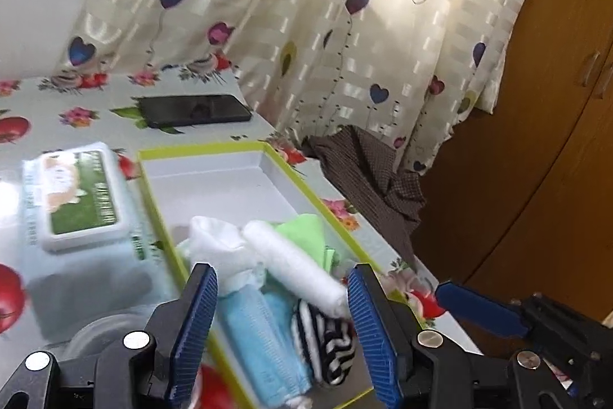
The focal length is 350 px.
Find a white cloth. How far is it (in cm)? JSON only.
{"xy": [282, 258], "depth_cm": 23.6}
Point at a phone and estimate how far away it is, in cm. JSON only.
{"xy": [173, 111], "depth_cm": 46.1}
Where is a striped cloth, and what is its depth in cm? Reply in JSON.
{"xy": [323, 339], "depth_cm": 20.6}
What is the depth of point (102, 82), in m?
0.495
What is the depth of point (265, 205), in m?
0.365
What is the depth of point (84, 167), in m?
0.229
